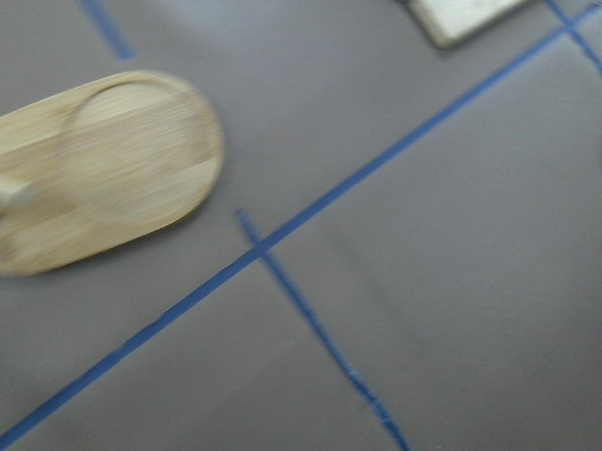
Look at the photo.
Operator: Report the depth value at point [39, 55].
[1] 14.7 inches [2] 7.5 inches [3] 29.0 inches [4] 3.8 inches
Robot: [1]
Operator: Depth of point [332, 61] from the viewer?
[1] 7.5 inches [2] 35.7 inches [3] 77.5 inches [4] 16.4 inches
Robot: [4]
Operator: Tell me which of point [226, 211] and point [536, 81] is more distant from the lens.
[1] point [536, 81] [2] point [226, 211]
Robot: [1]
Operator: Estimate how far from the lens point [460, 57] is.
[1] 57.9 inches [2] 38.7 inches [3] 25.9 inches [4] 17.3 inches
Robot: [4]
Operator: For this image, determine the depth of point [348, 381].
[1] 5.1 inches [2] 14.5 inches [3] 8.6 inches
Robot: [2]
